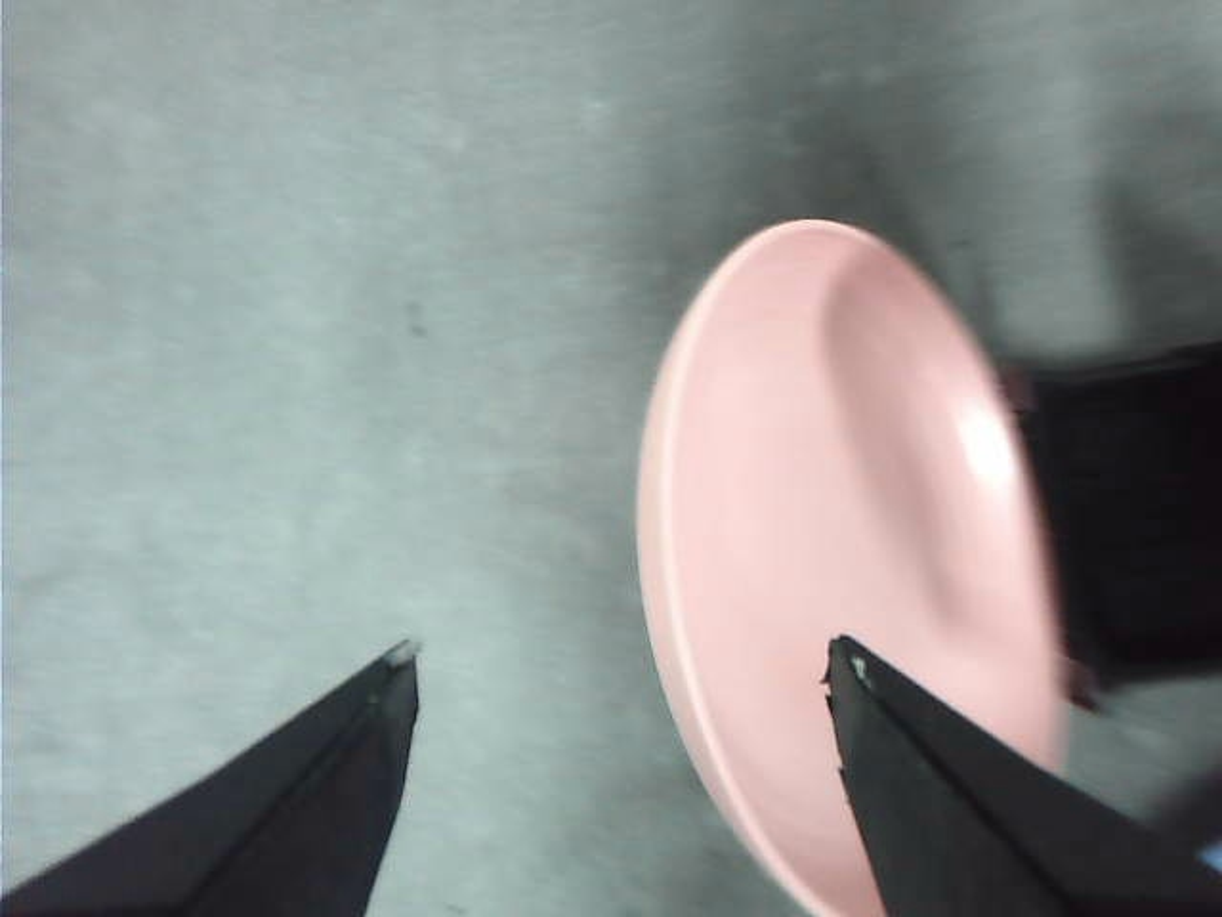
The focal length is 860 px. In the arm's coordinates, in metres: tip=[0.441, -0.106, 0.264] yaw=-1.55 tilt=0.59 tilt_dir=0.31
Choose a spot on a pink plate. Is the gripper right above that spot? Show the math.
Pink plate: at (837, 488)
Where the gripper would land: (697, 657)
Error right in the image ~ 0.038 m
Error up in the image ~ 0.053 m
Image right, in the arm's axes = (cos(yaw), sin(yaw)) = (cos(-1.55), sin(-1.55)) = (0.021, -1.000)
Image up, in the arm's axes = (-sin(yaw), cos(yaw)) = (1.000, 0.021)
Move = error right * image right + error up * image up = 0.038 * (0.021, -1.000) + 0.053 * (1.000, 0.021) = (0.054, -0.037) m
Goal = tip + move = (0.441, -0.106) + (0.054, -0.037) = (0.495, -0.143) m
Distance to move = sqrt(0.054**2 + (-0.037)**2) = 0.065 m
Lined up (within 0.02 m)? 0.065 >= 0.02, so no
